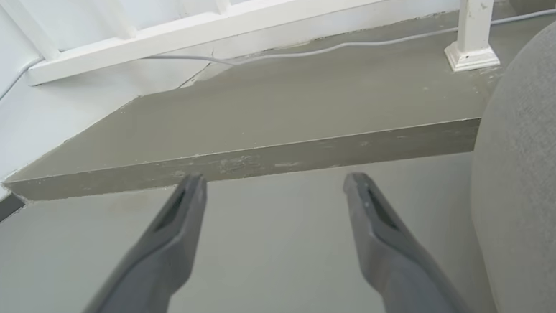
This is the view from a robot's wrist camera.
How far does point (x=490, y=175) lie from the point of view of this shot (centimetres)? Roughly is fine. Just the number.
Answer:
32
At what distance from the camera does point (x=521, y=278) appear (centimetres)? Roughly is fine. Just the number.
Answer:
26
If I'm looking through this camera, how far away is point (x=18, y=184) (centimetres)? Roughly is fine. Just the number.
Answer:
78
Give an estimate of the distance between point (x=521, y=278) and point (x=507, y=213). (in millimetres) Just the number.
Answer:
49
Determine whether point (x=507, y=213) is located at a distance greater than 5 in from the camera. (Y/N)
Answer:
Y
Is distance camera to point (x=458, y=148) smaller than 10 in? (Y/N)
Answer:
N
